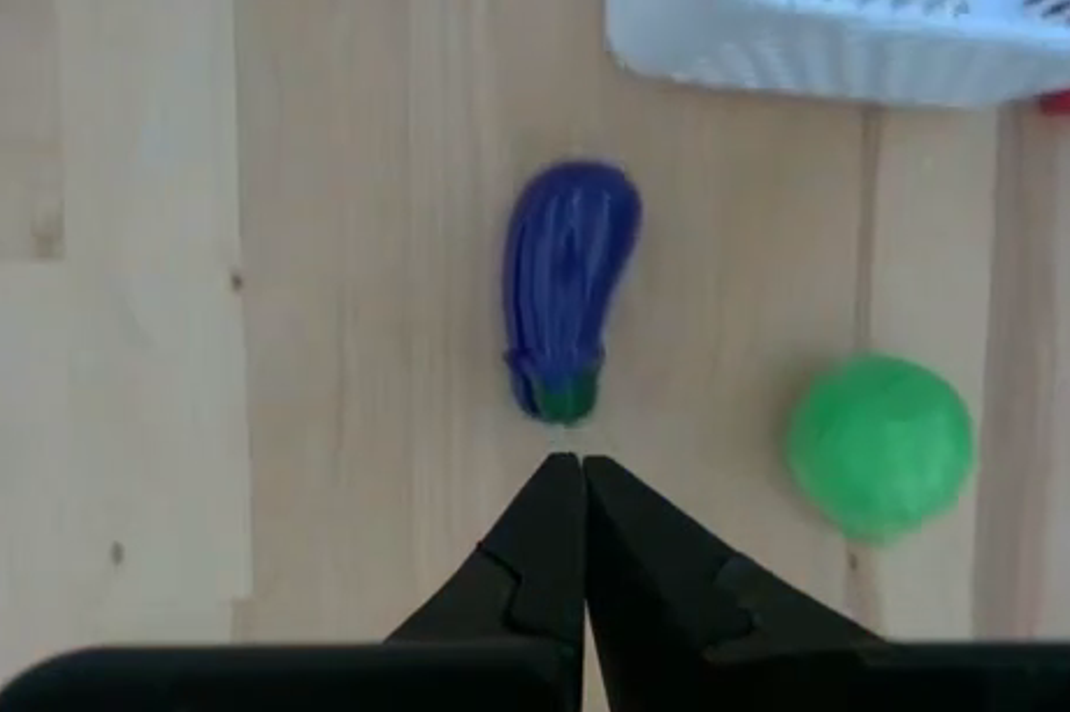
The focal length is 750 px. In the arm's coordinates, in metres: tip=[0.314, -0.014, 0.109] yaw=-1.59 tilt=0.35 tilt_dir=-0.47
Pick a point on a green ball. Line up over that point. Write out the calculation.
Green ball: at (880, 423)
Where the gripper would land: (494, 417)
Gap right in the picture ≈ 0.104 m
Gap up in the picture ≈ -0.001 m
Picture right, in the arm's axes = (cos(yaw), sin(yaw)) = (cos(-1.59), sin(-1.59)) = (-0.019, -1.000)
Picture up, in the arm's axes = (-sin(yaw), cos(yaw)) = (1.000, -0.019)
Move = gap right × picture right + gap up × picture up = 0.104 × (-0.019, -1.000) + (-0.001) × (1.000, -0.019) = (-0.003, -0.104) m
New position = tip + move = (0.314, -0.014) + (-0.003, -0.104) = (0.311, -0.118) m
Distance to move = √((-0.003)² + (-0.104)²) = 0.104 m
Lined up before the move (within 0.02 m)? 0.104 ≥ 0.02, so no
